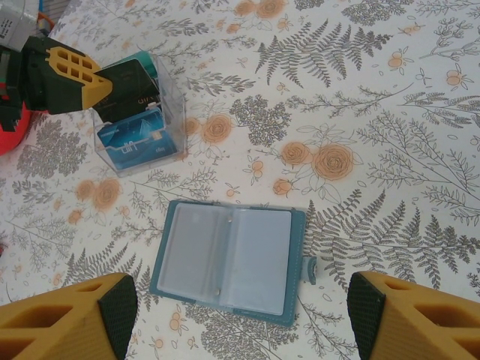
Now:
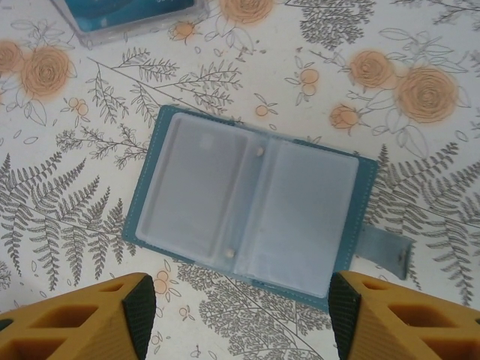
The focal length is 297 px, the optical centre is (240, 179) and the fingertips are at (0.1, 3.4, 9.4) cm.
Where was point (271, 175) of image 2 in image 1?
[237, 233]
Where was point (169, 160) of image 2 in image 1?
[175, 234]
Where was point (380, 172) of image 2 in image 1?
[311, 219]
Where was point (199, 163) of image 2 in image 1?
[192, 232]
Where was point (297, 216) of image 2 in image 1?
[256, 257]
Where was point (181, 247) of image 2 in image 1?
[184, 291]
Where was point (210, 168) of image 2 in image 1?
[199, 235]
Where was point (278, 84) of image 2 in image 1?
[239, 174]
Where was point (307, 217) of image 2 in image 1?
[263, 257]
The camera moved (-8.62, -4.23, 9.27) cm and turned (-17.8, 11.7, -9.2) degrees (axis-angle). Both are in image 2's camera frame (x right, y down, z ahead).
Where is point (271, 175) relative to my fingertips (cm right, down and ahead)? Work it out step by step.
Same point in image 1: (237, 233)
Lens distortion: small
Without the rotation = (237, 233) rotated by (17.8, -11.7, 9.2) degrees = (174, 134)
Parallax in x = 174 − 271 = -97 px
Pixels from centre = 174 − 240 = -66 px
Depth = (focal length × move right − pixels from centre × move ahead) / parallax = (297 × (-8.62) − (-66) × 9.27) / (-97) = (-2560.14 − (-611.82)) / (-97) = -1948.32 / (-97) = 20.1 cm
Right of the camera = (x − centre x) × depth / focal length = (271 − 240) × 20.1 / 297 = 2.1 cm
Down from the camera = (y − centre y) × depth / focal length = (175 − 179) × 20.1 / 297 = -0.3 cm
From the fingertips = (right, down, depth) − fingertips = (2.1, -0.3, 20.1) − (0.1, 3.4, 9.4) = (2.0, -3.7, 10.7) cm
Between the fingers? no
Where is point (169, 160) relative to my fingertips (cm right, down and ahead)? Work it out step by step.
Same point in image 1: (175, 234)
Lens distortion: small
Without the rotation = (175, 234) rotated by (17.8, -11.7, 9.2) degrees = (107, 125)
Parallax in x = 107 − 169 = -62 px
Pixels from centre = 107 − 240 = -133 px
Depth = (focal length × move right − pixels from centre × move ahead) / parallax = (297 × (-8.62) − (-133) × 9.27) / (-62) = (-2560.14 − (-1232.91)) / (-62) = -1327.23 / (-62) = 21.4 cm
Right of the camera = (x − centre x) × depth / focal length = (169 − 240) × 21.4 / 297 = -5.1 cm
Down from the camera = (y − centre y) × depth / focal length = (160 − 179) × 21.4 / 297 = -1.4 cm
From the fingertips = (right, down, depth) − fingertips = (-5.1, -1.4, 21.4) − (0.1, 3.4, 9.4) = (-5.2, -4.8, 12.0) cm
Between the fingers? no
